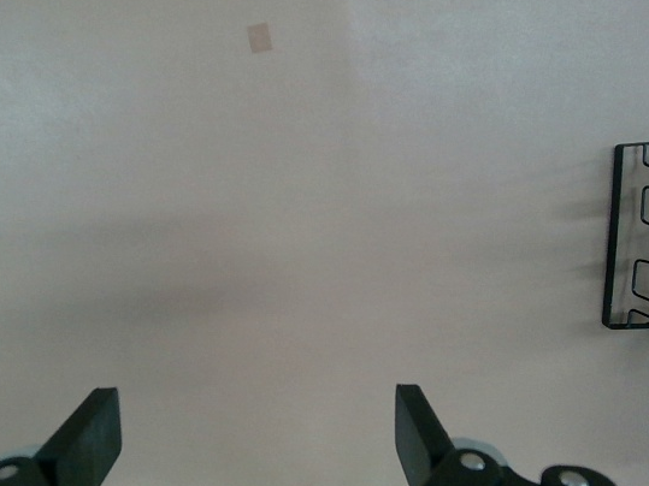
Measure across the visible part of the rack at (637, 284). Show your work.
Physical span ≈ 22.8 cm
Opposite edges: (636, 143), (636, 329)
Span in the image = 329 - 143 = 186 px
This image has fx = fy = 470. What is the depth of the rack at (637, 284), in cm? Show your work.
Distance from the camera = focal length * physical span / span in the image = 470 * 22.8 / 186 = 57.6 cm
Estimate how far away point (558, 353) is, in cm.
58.5
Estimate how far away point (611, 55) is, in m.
0.52
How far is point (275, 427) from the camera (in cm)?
61.2
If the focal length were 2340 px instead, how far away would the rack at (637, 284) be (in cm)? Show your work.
Distance from the camera = focal length * physical span / span in the image = 2340 * 22.8 / 186 = 286.8 cm
